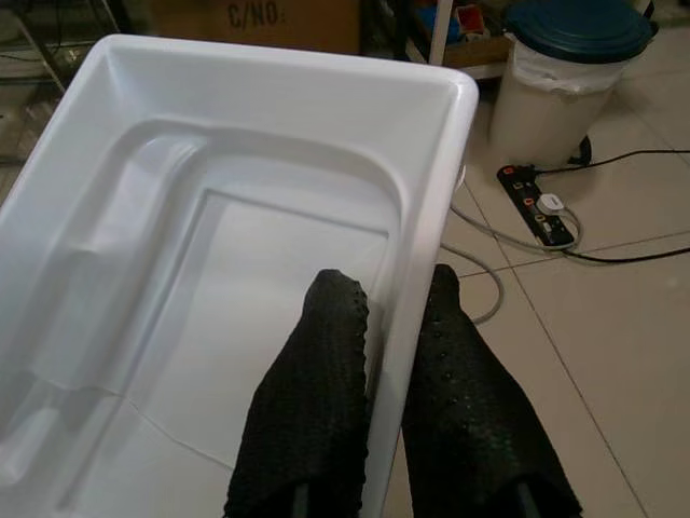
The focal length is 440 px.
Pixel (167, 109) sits 12.4 cm from the camera.
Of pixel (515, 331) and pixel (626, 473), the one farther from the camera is pixel (515, 331).
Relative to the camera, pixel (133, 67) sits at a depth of 11.7 cm.
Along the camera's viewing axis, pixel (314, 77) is 10.1 cm out.
